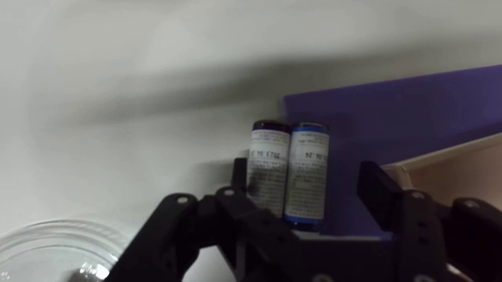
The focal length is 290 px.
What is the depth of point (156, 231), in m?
0.10
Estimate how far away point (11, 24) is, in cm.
18.3
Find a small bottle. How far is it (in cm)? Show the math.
Position in the image: (304, 206)
Edge pixels: (302, 229), (312, 123)
Apparent size = √((312 − 302)² + (229 − 123)²) = 106 px
Real size ≈ 6.1 cm
Distance from the camera = focal length × real size ÷ apparent size = 290 × 6.1 ÷ 106 = 16.7 cm
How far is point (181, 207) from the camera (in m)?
0.11
